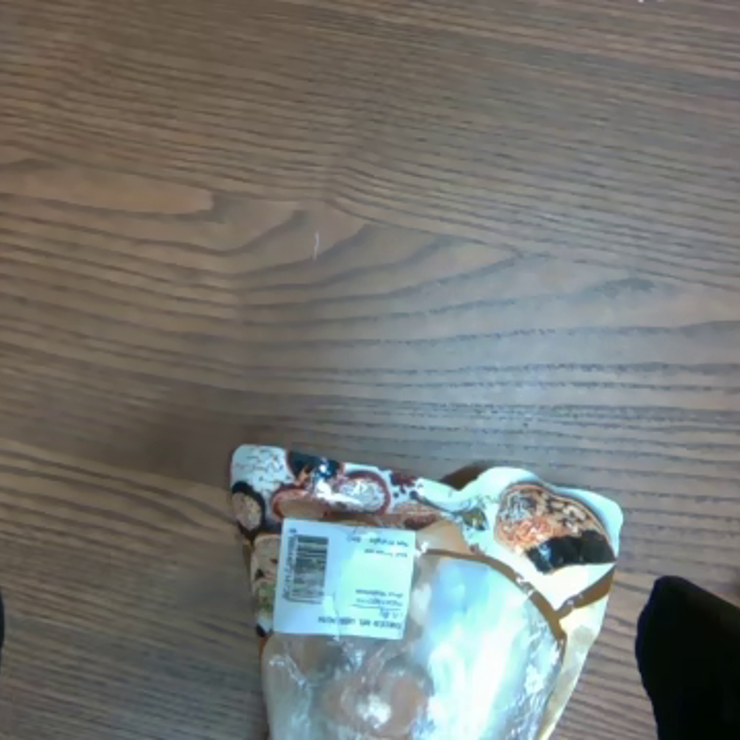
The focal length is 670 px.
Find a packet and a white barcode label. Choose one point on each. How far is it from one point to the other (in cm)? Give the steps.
Packet: at (428, 584), depth: about 24.2 cm
White barcode label: at (346, 564), depth: about 23.9 cm
Gap across the image: about 3.1 cm
Depth gap = 24.2 - 23.9 = 0.3 cm
Distance = sqrt(gap across the image^2 + depth gap^2) = sqrt(3.1^2 + 0.3^2) = 3.1 cm
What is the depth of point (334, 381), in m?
0.28
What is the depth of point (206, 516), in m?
0.28
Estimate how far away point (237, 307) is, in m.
0.28
